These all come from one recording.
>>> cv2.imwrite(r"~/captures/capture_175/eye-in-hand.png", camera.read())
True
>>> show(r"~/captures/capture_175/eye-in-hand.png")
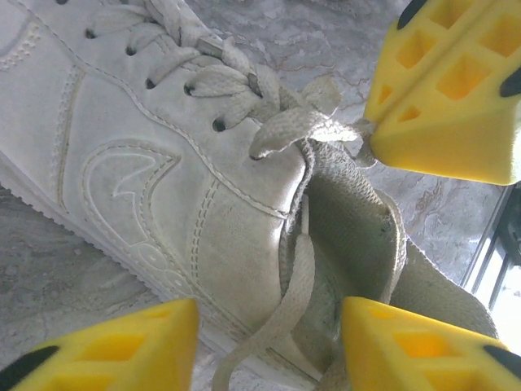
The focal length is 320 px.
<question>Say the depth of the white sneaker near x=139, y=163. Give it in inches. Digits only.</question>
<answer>3.8</answer>
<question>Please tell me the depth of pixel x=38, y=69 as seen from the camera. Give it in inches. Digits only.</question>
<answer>3.9</answer>
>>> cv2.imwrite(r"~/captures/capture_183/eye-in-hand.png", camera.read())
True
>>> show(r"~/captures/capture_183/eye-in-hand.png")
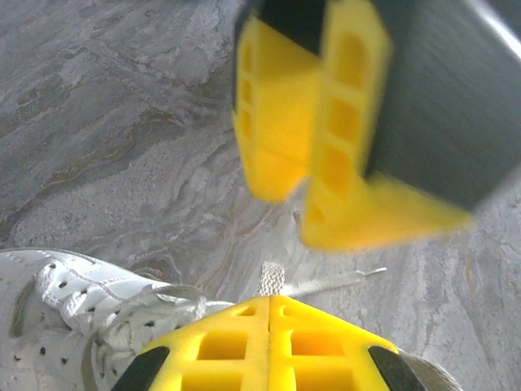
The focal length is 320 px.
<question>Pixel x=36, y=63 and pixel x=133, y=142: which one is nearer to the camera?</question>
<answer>pixel x=133, y=142</answer>
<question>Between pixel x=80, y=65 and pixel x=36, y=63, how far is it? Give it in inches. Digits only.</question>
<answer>2.0</answer>
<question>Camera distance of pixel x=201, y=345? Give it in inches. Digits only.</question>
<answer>2.7</answer>
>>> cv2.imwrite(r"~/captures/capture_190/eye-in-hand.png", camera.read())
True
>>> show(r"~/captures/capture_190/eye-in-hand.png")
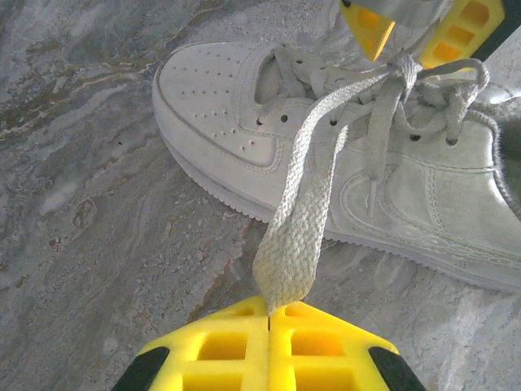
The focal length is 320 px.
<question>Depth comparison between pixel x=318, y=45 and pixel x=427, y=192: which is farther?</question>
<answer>pixel x=318, y=45</answer>
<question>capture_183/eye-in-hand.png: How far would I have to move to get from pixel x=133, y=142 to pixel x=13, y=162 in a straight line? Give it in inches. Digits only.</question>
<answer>4.2</answer>
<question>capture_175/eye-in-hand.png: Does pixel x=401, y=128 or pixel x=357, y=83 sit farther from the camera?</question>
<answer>pixel x=357, y=83</answer>
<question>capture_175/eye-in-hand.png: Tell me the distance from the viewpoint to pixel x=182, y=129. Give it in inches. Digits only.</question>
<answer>3.6</answer>
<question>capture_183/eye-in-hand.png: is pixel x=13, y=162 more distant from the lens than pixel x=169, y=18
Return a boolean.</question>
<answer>false</answer>
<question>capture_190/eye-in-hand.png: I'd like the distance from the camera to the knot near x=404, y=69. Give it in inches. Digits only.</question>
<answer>4.7</answer>
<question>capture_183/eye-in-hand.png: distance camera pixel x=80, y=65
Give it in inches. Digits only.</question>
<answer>13.7</answer>
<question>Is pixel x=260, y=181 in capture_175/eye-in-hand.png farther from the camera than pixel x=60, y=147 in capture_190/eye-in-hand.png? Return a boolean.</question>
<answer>false</answer>
